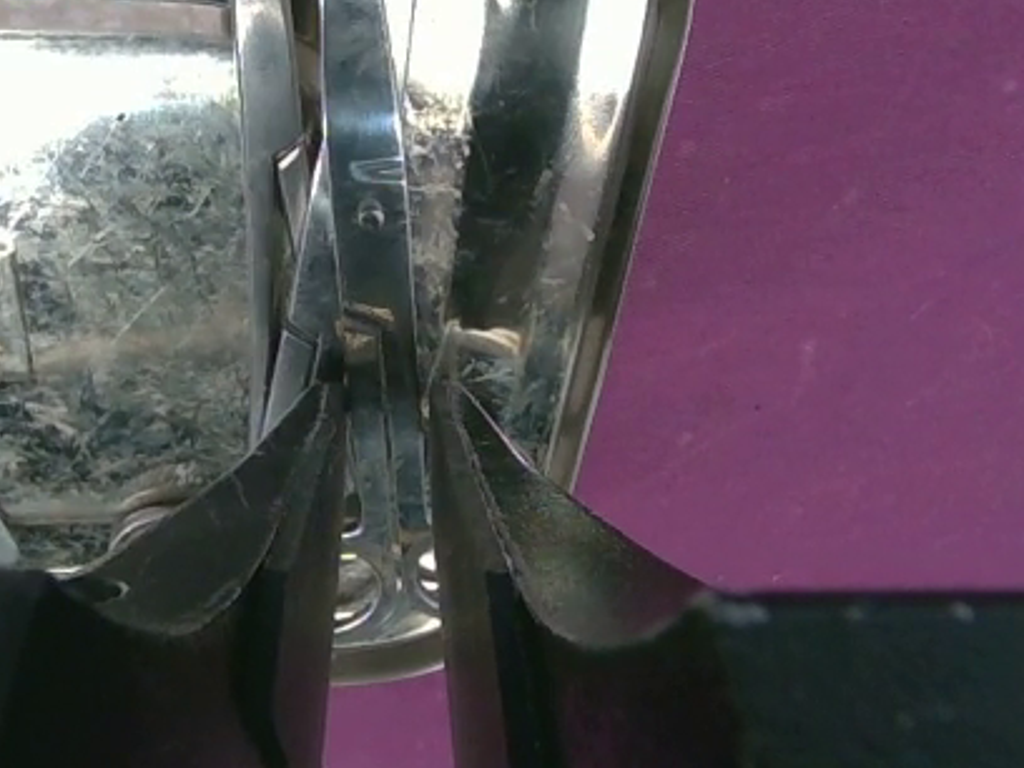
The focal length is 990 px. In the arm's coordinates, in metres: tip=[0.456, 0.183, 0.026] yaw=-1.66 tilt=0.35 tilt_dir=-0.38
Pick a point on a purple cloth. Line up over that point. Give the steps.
Purple cloth: at (892, 365)
Where the gripper would land: (380, 391)
Gap right in the picture ~ 0.093 m
Gap up in the picture ~ -0.011 m (measured in the arm's xy plane; from this camera angle, the point appears above the landing spot)
Picture right, in the arm's axes = (cos(yaw), sin(yaw)) = (cos(-1.66), sin(-1.66)) = (-0.089, -0.996)
Picture up, in the arm's axes = (-sin(yaw), cos(yaw)) = (0.996, -0.089)
Move = gap right * picture right + gap up * picture up = 0.093 * (-0.089, -0.996) + (-0.011) * (0.996, -0.089) = (-0.019, -0.092) m
Target = tip + move = (0.456, 0.183) + (-0.019, -0.092) = (0.437, 0.091) m
Distance to move = sqrt((-0.019)**2 + (-0.092)**2) = 0.094 m
Lined up before the move (within 0.02 m)? 0.094 >= 0.02, so no
